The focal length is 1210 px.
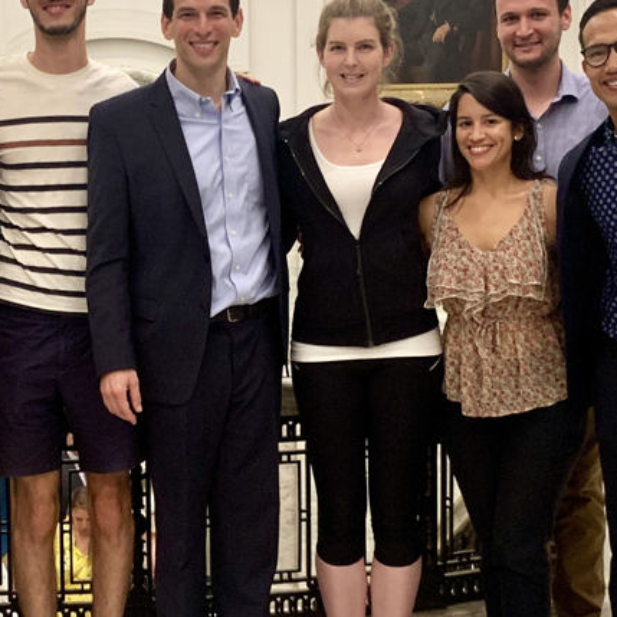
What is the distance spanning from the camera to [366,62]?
11.5 feet

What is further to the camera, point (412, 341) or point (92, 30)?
point (92, 30)

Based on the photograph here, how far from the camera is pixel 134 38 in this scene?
972cm

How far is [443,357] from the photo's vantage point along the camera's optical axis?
3.63 meters

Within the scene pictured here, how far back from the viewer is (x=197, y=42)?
3.48 meters

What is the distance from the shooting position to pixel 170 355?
349 cm

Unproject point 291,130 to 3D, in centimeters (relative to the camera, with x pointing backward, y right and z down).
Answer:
(-364, -5, -54)

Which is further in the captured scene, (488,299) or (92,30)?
(92,30)

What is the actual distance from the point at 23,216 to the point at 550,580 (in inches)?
74.5

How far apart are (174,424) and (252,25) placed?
6.96 m

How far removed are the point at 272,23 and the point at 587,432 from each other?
21.8 feet

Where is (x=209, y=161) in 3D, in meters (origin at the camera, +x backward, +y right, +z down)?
(-3.54, -0.29, -0.43)

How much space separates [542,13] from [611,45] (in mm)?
621

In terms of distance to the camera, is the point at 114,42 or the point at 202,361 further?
the point at 114,42

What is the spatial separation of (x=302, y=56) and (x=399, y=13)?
86 centimetres

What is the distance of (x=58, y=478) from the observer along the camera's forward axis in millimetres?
3653

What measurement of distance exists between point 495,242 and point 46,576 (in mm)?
1680

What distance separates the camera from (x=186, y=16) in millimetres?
3478

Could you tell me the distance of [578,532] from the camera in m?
4.17

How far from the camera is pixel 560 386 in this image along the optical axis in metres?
3.49

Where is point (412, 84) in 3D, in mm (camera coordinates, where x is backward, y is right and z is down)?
(-9946, 836, -1829)
